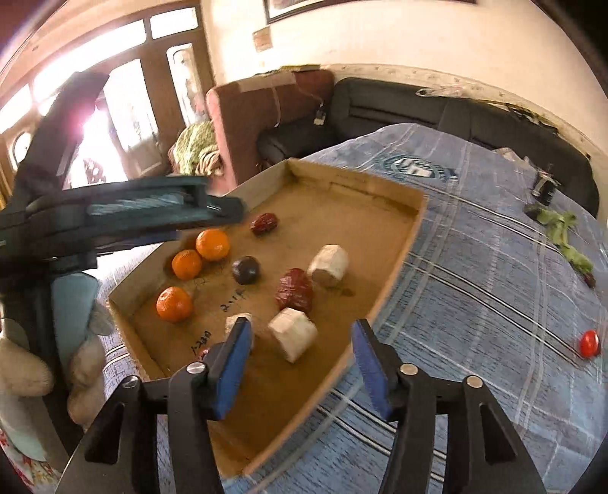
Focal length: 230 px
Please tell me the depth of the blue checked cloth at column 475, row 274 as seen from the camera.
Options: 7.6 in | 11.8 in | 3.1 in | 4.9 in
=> 7.6 in
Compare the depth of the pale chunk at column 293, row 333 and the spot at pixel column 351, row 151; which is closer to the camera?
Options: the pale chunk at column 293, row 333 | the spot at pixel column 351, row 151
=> the pale chunk at column 293, row 333
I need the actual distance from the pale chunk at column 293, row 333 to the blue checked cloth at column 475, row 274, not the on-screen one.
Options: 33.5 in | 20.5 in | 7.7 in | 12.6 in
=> 7.7 in
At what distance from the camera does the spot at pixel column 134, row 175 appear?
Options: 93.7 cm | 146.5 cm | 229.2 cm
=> 229.2 cm
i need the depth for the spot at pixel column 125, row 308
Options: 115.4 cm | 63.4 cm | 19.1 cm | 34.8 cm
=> 19.1 cm
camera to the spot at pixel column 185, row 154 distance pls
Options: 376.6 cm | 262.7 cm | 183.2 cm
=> 183.2 cm
